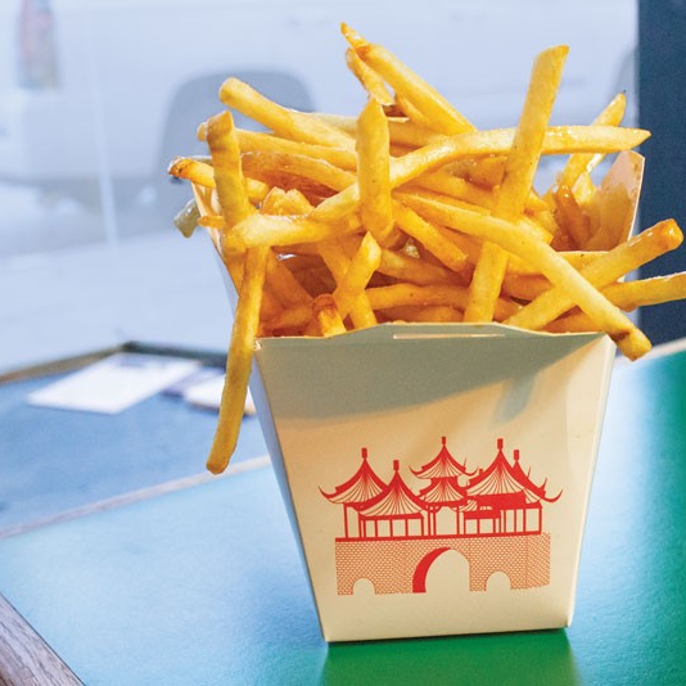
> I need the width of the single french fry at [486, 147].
In reality, the single french fry at [486, 147] is 0.007 m wide.
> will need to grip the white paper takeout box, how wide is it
Side to side, the width of the white paper takeout box is about 0.098 m.
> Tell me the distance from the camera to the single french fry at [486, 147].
Measured from the camera, the single french fry at [486, 147] is 0.489 m away.
